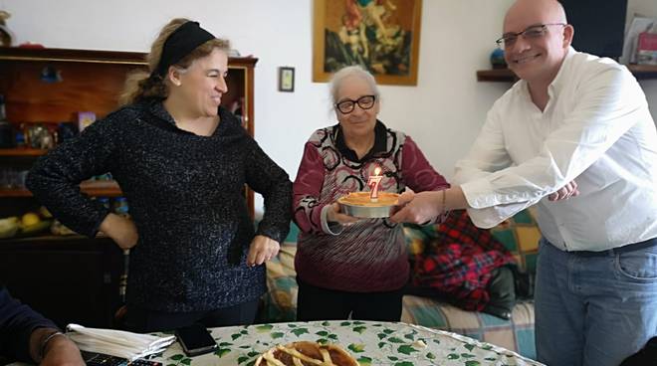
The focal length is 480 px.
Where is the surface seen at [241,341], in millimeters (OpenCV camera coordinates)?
(-217, 395, 1198)

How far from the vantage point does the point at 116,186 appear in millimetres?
2848

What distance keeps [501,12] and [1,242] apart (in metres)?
3.62

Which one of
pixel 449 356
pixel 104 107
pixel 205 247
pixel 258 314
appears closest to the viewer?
pixel 449 356

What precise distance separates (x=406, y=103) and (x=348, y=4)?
2.66 feet

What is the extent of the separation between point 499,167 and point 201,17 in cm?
226

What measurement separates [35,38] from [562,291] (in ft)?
9.95

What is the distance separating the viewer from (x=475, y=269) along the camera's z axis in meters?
2.63

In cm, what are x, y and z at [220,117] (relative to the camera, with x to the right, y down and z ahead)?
(-35, -21, 155)

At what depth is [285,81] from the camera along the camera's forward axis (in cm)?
326

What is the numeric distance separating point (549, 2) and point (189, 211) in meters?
1.17

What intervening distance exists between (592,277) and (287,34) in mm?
2465

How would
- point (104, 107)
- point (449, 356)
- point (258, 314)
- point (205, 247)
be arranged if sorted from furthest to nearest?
point (104, 107) > point (258, 314) > point (205, 247) > point (449, 356)

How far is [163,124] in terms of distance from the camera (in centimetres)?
142

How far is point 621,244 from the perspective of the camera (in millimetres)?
1318

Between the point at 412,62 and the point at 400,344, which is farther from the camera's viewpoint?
the point at 412,62

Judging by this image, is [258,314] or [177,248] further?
[258,314]

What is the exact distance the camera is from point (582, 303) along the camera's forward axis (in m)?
1.42

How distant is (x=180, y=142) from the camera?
4.61ft

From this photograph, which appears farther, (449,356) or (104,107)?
(104,107)

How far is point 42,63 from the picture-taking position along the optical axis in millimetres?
2867

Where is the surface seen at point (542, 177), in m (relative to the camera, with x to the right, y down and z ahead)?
(0.53, -0.01, 1.20)

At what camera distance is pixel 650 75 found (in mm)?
2848
